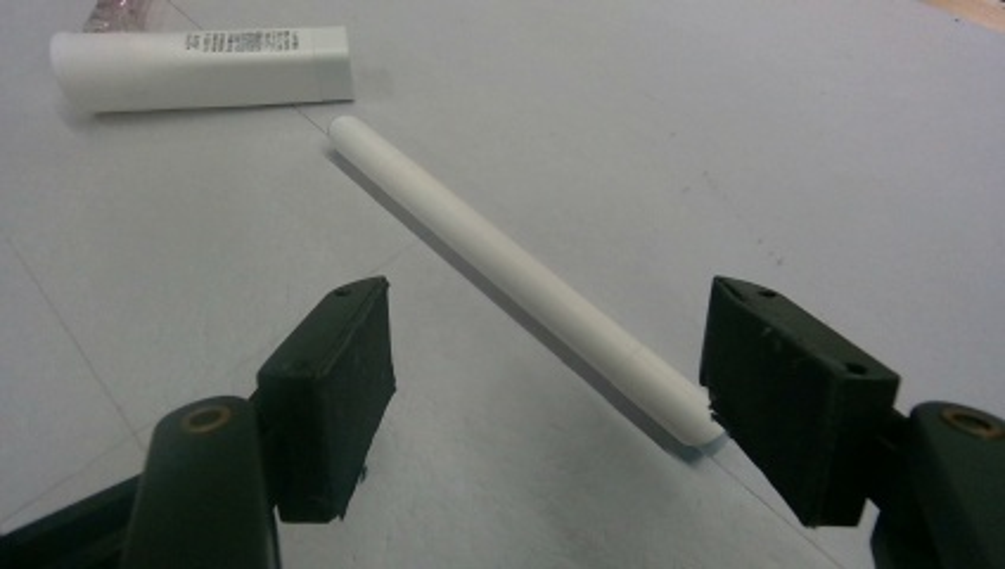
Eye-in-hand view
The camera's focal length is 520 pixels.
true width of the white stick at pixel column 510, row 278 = 0.012 m
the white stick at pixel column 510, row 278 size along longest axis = 0.144 m
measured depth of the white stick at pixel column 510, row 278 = 0.142 m
